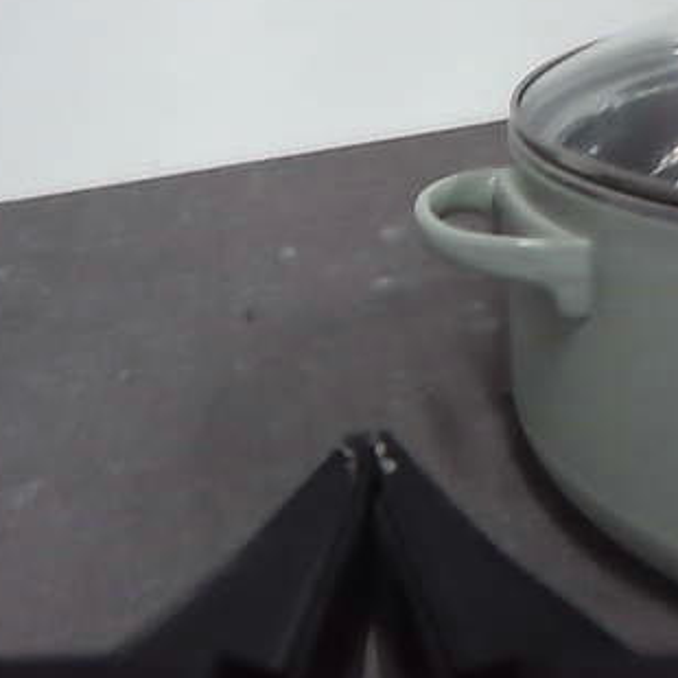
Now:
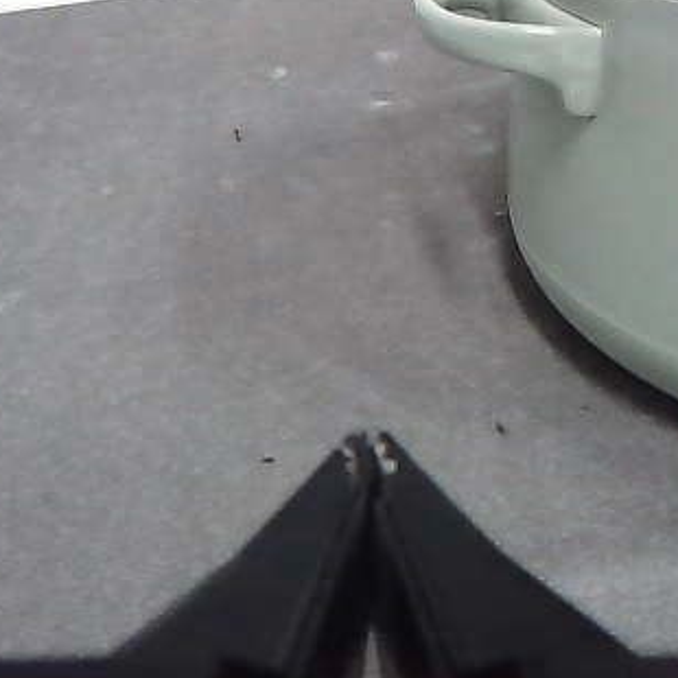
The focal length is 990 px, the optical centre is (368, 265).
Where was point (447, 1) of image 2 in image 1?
[444, 208]
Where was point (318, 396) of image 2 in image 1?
hidden
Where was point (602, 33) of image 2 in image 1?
[589, 245]
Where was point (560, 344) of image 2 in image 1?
[570, 528]
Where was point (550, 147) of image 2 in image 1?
[548, 342]
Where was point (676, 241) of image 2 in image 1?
[673, 436]
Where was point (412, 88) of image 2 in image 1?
[415, 265]
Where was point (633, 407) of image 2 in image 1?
[644, 595]
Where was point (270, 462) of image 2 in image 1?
hidden
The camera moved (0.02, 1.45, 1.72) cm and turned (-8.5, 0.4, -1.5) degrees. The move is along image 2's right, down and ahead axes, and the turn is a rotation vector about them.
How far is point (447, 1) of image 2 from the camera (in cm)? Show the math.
Same point in image 1: (444, 208)
Lens distortion: small
Corrected for the turn = (444, 208) rotated by (8.5, -0.4, 1.5) degrees = (442, 60)
Disparity in y = 60 - 1 = 59 px
Pixels from centre = 60 - 265 = -205 px
Depth = (focal length * move down - pixels from centre * move ahead) / disparity = (990 * 1.45 - (-205) * 1.72) / 59 = (1435.5 - (-352.6)) / 59 = 1788.1 / 59 = 30.3 cm
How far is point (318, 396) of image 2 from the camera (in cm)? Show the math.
Same point in image 1: hidden, so can't triangulate
Depth by eye ≈ 33.4 cm
